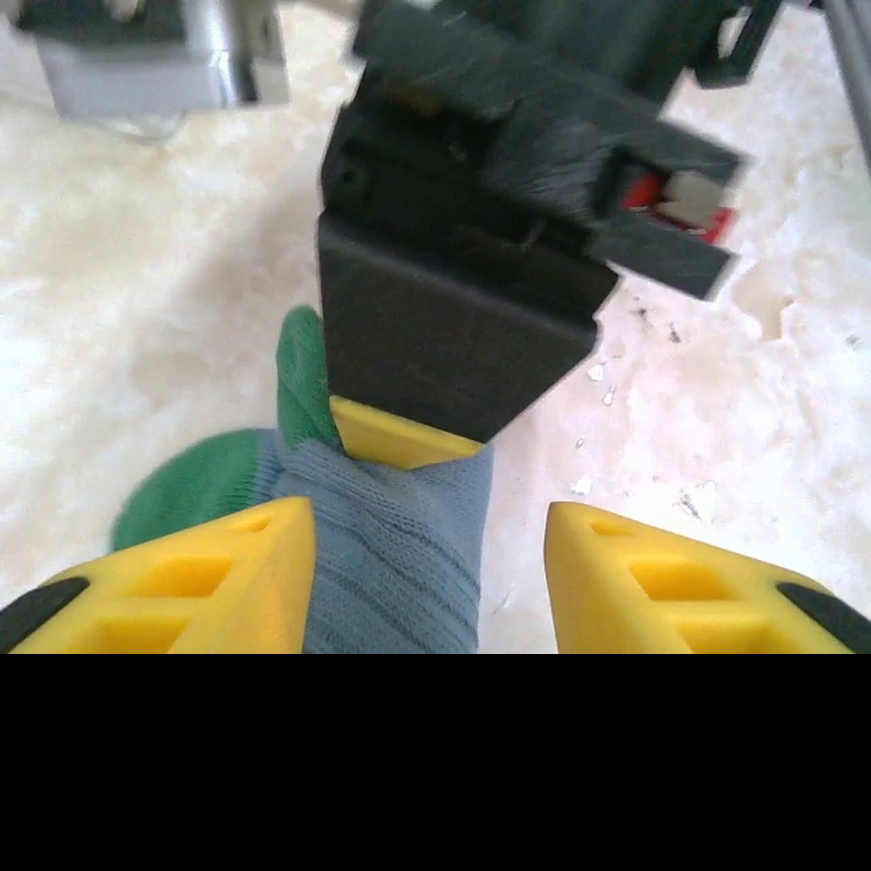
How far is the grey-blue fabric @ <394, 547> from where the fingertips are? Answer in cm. 3.6
